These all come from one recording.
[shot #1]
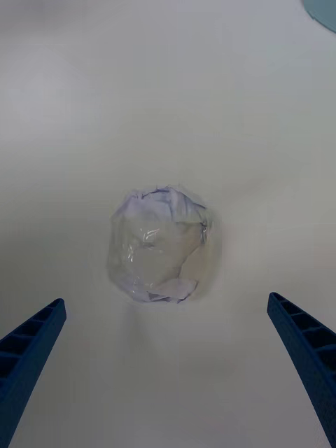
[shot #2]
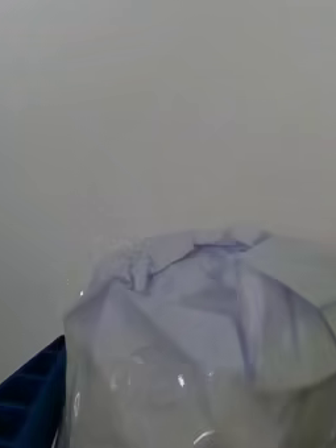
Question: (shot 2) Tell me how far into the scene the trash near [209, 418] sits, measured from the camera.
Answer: Seen from the camera, the trash near [209, 418] lies at a depth of 8.8 cm.

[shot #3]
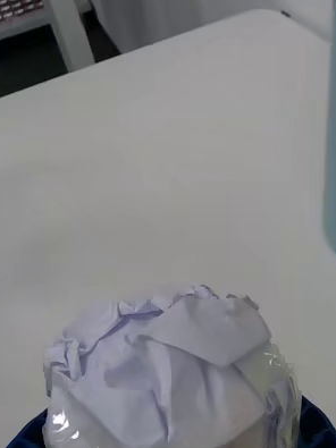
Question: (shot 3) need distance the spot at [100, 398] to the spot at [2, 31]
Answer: A straight line from the spot at [100, 398] to the spot at [2, 31] would be 359.5 cm long.

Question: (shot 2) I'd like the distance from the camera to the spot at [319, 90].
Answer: From where the picture was taken, the spot at [319, 90] is about 16.6 cm away.

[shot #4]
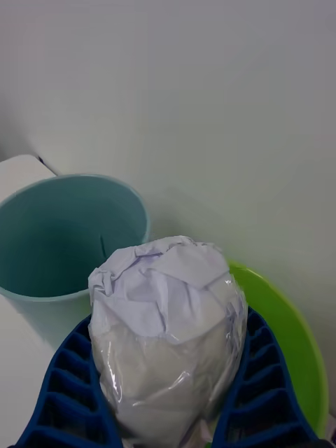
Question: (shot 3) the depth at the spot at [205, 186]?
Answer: In camera coordinates, the spot at [205, 186] has a depth of 48.9 cm.

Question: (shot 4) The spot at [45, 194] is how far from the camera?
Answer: The camera sees the spot at [45, 194] at a depth of 33.1 cm.

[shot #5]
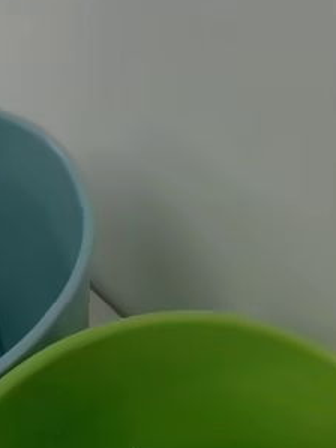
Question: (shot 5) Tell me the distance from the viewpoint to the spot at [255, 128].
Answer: The camera is separated from the spot at [255, 128] by 29.0 cm.

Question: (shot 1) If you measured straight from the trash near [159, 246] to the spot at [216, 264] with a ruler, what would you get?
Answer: The estimated distance from the spot at [216, 264] to the trash near [159, 246] is 7.7 cm.

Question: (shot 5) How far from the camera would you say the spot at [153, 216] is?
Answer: The distance between the lens and the spot at [153, 216] is 39.6 cm.

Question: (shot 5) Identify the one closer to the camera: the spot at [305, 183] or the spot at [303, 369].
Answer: Of the spot at [303, 369] and the spot at [305, 183], the one nearer the lens is the spot at [303, 369].

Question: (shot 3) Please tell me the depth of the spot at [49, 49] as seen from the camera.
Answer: Relative to the camera, the spot at [49, 49] sits at a depth of 323.3 cm.

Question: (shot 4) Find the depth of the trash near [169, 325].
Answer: Along the camera's viewing axis, the trash near [169, 325] is 8.5 cm out.

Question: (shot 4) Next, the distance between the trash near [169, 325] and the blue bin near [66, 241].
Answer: A string stretched from the trash near [169, 325] to the blue bin near [66, 241] would measure 34.3 cm.

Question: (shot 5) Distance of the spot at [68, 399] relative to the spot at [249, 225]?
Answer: Between the spot at [249, 225] and the spot at [68, 399], the distance is 15.2 cm.

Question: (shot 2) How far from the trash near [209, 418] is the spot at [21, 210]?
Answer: From the spot at [21, 210] to the trash near [209, 418] it is 10.9 cm.

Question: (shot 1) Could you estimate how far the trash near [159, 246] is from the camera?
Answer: Looking through the camera, the trash near [159, 246] is about 15.7 cm away.

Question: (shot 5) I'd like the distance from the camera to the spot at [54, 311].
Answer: The camera is separated from the spot at [54, 311] by 21.0 cm.

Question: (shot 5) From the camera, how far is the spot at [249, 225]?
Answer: Looking through the camera, the spot at [249, 225] is about 32.9 cm away.

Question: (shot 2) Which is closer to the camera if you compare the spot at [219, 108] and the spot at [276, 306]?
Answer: Measured from the camera, the closer of the spot at [219, 108] and the spot at [276, 306] is the spot at [276, 306].

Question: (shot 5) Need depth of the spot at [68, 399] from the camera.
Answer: Seen from the camera, the spot at [68, 399] lies at a depth of 21.7 cm.

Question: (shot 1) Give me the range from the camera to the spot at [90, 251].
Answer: In camera coordinates, the spot at [90, 251] has a depth of 22.8 cm.

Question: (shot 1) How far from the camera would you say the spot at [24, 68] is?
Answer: The distance between the lens and the spot at [24, 68] is 28.3 cm.

